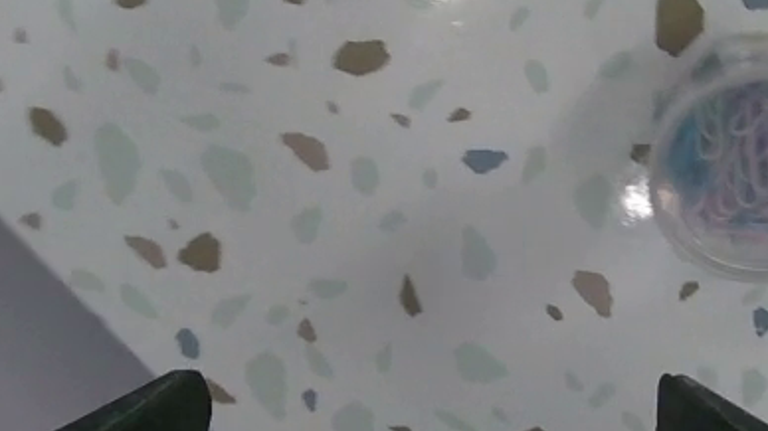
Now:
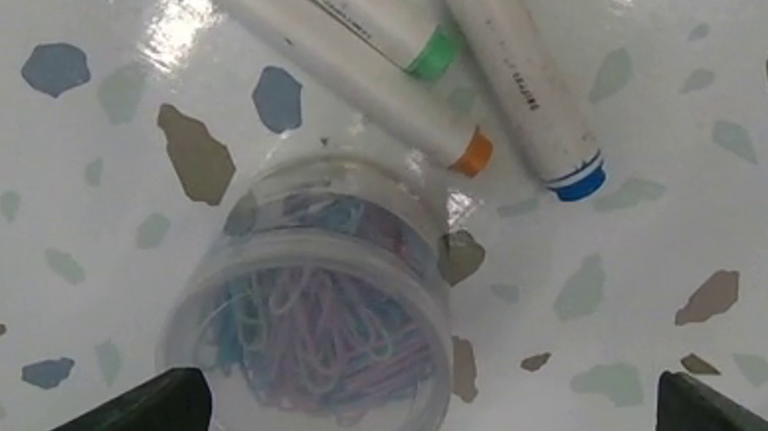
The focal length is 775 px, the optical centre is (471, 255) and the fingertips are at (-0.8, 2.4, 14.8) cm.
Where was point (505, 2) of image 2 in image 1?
out of view
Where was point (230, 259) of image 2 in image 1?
[715, 83]
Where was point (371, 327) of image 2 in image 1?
out of view
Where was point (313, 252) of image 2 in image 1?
out of view
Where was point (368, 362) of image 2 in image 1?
out of view
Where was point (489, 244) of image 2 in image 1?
out of view
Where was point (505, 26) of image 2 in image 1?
out of view
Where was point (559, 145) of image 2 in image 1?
out of view
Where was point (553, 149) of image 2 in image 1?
out of view
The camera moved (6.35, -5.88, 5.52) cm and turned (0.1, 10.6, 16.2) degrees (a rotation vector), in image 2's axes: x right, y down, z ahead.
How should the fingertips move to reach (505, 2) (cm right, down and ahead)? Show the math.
Match in image 1: out of view, so can't triangulate
Depth by eye ≈ 16.4 cm
Right of the camera = (x − centre x) × depth ÷ focal length = (505 − 471) × 16.4 ÷ 775 = 0.7 cm
Down from the camera = (y − centre y) × depth ÷ focal length = (2 − 255) × 16.4 ÷ 775 = -5.4 cm
Offset = (right, down, depth) − fingertips = (0.7, -5.4, 16.4) − (-0.8, 2.4, 14.8) = (1.5, -7.8, 1.6) cm
Between the fingers? no
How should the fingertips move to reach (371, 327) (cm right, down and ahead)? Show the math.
Match in image 1: out of view, so can't triangulate
Depth by eye ≈ 15.8 cm
Right of the camera = (x − centre x) × depth ÷ focal length = (371 − 471) × 15.8 ÷ 775 = -2.0 cm
Down from the camera = (y − centre y) × depth ÷ focal length = (327 − 255) × 15.8 ÷ 775 = 1.5 cm
Offset = (right, down, depth) − fingertips = (-2.0, 1.5, 15.8) − (-0.8, 2.4, 14.8) = (-1.2, -0.9, 1.0) cm
Between the fingers? maybe
